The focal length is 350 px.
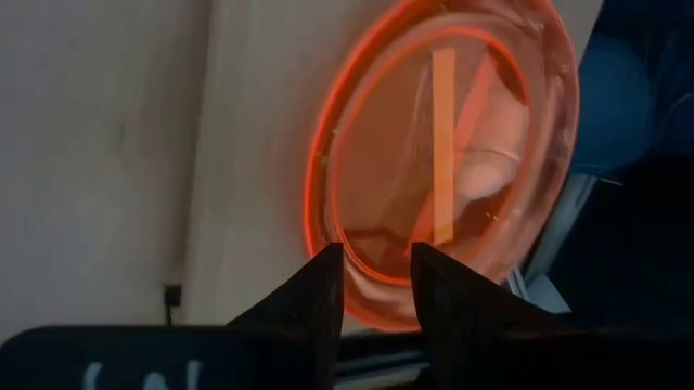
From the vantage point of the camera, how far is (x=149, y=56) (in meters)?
0.134

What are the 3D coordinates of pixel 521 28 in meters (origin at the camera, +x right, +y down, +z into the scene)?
(0.077, -0.076, 0.157)

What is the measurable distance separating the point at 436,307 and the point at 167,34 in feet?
0.452

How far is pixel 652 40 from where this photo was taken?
473 millimetres

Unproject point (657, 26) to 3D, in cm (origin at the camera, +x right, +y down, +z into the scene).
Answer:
(41.3, -23.0, 46.6)

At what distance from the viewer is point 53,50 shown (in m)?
0.120

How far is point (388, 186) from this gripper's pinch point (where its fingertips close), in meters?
0.056

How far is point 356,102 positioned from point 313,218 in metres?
0.049

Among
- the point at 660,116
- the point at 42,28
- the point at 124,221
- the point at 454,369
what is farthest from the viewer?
the point at 660,116

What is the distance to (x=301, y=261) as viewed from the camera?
0.145m

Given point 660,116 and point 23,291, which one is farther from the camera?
point 660,116

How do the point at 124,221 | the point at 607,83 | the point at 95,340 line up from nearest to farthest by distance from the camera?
the point at 95,340
the point at 124,221
the point at 607,83

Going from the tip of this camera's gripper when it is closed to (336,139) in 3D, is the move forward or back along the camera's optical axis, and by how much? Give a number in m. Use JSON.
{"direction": "forward", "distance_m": 0.028}

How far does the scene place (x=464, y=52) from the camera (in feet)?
0.498

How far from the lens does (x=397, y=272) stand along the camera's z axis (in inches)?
6.49

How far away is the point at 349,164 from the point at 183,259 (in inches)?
3.62

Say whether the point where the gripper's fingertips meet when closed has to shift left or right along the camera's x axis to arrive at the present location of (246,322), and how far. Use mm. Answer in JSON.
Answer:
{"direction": "left", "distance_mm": 28}

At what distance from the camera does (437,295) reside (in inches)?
3.25

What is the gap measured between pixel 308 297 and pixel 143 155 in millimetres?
113

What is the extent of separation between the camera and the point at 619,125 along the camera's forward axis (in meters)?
0.495

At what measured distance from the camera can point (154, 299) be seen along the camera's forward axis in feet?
0.539

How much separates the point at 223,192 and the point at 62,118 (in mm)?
65

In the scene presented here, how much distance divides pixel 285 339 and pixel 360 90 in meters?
0.110

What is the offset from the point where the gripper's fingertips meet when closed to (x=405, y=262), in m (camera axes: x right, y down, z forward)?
(0.017, 0.012, 0.059)

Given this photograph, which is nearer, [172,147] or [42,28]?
[42,28]

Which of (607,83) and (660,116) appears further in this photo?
(660,116)

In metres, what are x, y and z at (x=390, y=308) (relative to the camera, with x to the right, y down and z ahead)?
(0.019, 0.051, 0.162)
